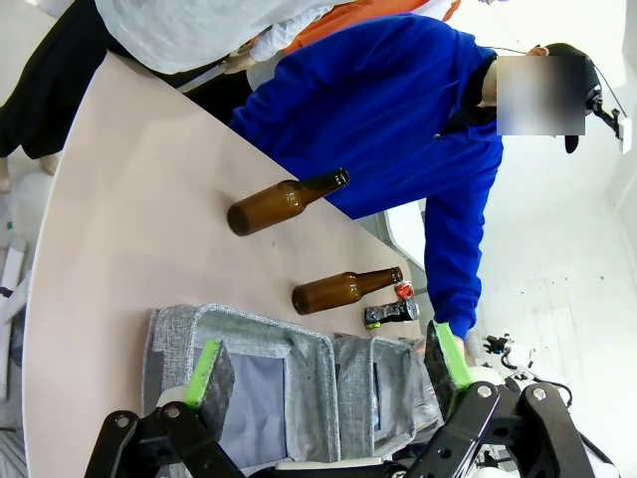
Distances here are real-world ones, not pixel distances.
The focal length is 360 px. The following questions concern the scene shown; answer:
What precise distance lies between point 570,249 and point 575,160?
3.359ft

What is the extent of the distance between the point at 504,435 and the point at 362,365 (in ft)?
1.611

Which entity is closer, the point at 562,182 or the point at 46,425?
the point at 46,425

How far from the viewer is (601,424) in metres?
2.315

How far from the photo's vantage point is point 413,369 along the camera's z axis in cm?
78.7

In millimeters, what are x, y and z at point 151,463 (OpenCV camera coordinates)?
(-53, 69, 89)

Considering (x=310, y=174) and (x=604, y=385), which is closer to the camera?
(x=310, y=174)

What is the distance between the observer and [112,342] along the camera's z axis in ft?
1.042

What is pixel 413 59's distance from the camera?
0.583 m

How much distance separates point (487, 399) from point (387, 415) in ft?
2.524

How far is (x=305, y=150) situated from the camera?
0.713m

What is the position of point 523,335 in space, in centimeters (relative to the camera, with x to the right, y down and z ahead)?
(198.8, 88.3, 304.5)

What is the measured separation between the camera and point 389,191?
817 mm

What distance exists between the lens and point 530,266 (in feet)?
10.420

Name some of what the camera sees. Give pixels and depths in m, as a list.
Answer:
- black can [390, 314]: 0.815 m

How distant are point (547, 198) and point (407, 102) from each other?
10.109 feet

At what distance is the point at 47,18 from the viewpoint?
2.974 ft

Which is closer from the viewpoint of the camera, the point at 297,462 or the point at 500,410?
the point at 500,410
